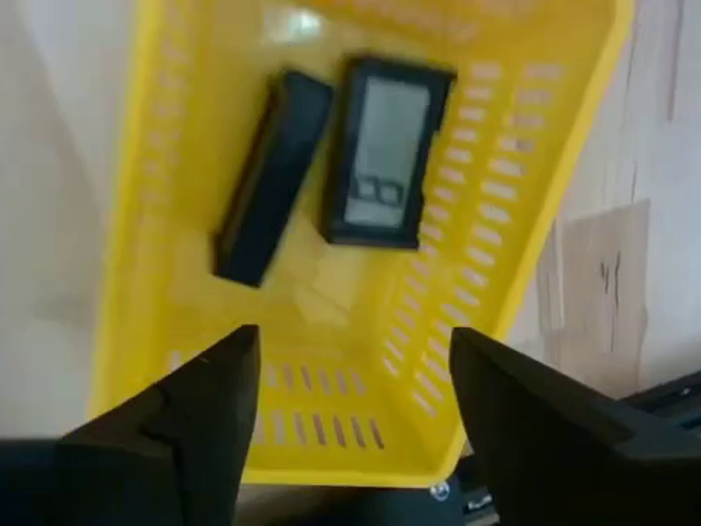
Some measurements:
In which lateral direction, left or right, does the black rectangle at pixel column 303, row 95 sit relative to the gripper?
Answer:
left
Along the gripper's pointing direction, would the yellow basket at pixel column 355, row 309 lie beyond a 4 cm advance? (Y/N)
Answer:
Y
Is the gripper pointing at the yellow basket at pixel column 355, row 309 tightly enough, meaning within 5 cm? (Y/N)
Answer:
Y
Forward distance along the approach axis, fingertips to the black rectangle at pixel column 303, row 95, in cm? Round it. Digits only.
Answer:
4
